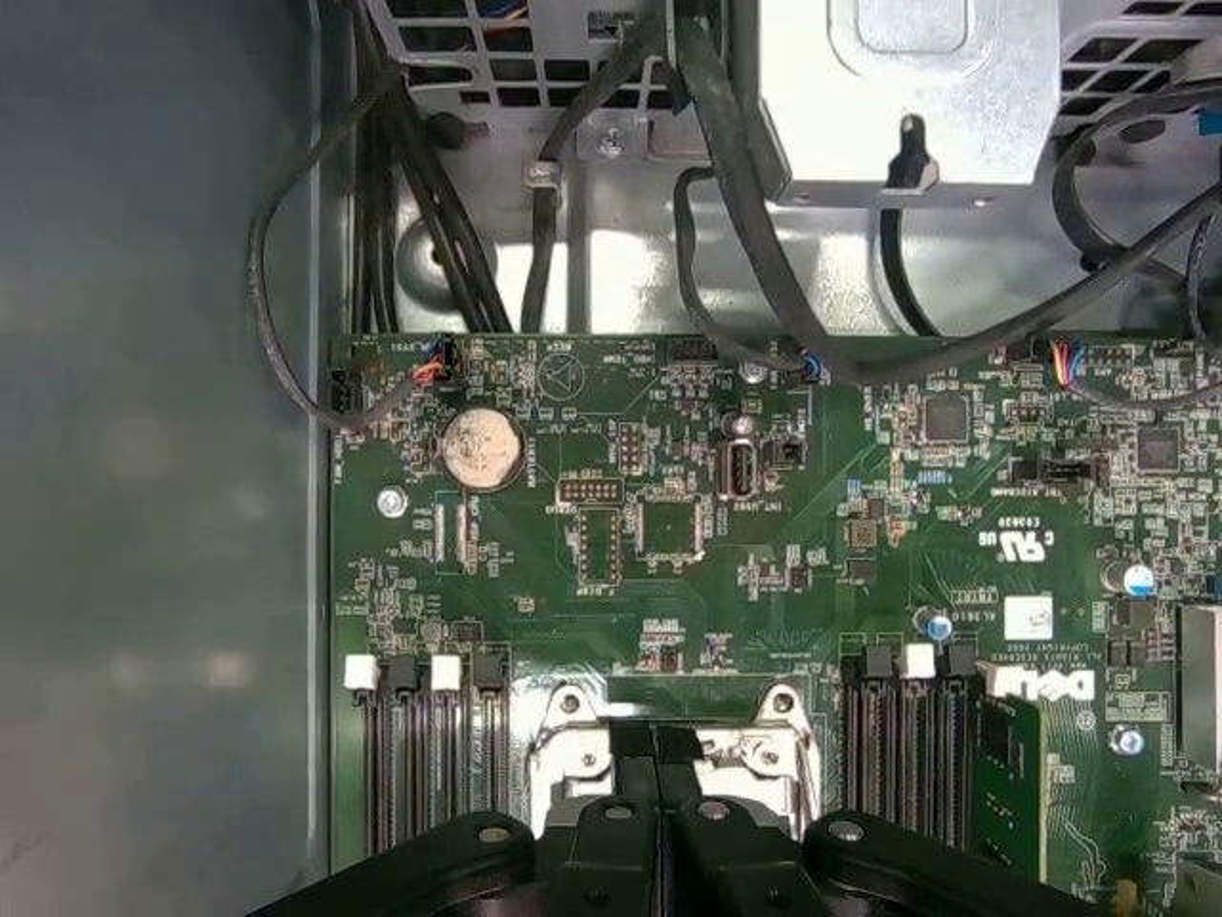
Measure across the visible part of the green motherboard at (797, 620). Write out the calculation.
True size ≈ 22.6 cm
Edge pixels: (332, 606), (1174, 633)
Size in the image = √((1174 - 332)² + (633 - 606)²) = 842 px
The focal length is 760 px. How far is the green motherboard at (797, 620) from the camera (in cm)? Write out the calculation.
Depth = focal length × true size / size in the image = 760 × 22.6 / 842 = 20.4 cm
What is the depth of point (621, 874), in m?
0.095
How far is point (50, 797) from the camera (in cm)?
10.0
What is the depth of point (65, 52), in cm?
10.5
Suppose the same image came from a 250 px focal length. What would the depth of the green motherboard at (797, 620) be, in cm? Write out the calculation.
Depth = focal length × true size / size in the image = 250 × 22.6 / 842 = 6.7 cm
